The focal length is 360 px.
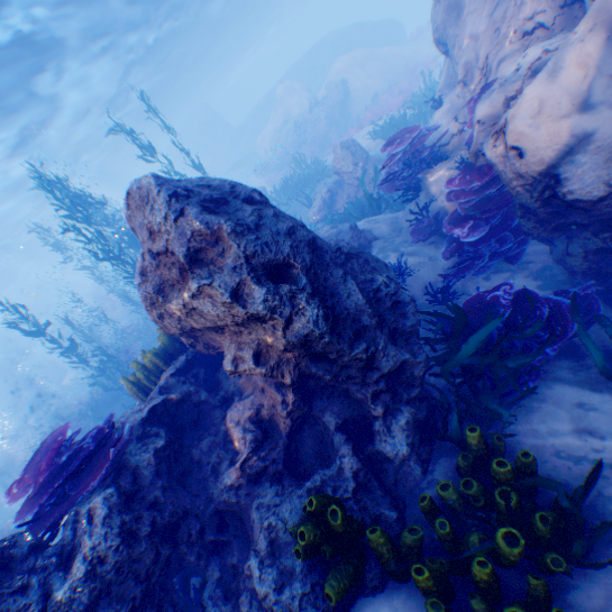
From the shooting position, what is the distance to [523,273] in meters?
6.20

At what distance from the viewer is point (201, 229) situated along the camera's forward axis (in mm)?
3734

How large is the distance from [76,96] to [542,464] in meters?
27.6

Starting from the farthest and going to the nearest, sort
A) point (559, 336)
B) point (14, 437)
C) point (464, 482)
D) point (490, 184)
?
point (14, 437)
point (490, 184)
point (559, 336)
point (464, 482)

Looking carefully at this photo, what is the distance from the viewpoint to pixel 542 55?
556cm

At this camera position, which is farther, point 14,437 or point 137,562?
point 14,437

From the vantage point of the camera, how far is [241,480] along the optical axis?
14.2 feet

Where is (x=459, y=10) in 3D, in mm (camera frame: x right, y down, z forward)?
(3661, -7062, 8679)

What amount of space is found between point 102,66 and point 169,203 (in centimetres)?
2372

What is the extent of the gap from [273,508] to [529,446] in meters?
2.85

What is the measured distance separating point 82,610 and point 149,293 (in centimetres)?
302

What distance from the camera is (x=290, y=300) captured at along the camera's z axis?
12.1 ft

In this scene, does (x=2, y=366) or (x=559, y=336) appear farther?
(x=2, y=366)

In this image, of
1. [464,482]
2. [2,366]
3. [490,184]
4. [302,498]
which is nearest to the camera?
[464,482]

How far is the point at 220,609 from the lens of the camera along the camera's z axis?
382 centimetres

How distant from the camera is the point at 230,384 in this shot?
534cm

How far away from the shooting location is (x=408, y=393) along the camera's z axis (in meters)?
4.32

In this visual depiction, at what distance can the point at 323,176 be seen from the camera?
1832 centimetres

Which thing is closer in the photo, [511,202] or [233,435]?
[233,435]

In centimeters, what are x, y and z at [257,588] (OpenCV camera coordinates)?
(-47, 274, 348)

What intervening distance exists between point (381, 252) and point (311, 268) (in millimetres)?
3916

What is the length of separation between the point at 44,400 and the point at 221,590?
108 feet

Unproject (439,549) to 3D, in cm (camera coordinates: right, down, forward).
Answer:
(126, 230, 345)
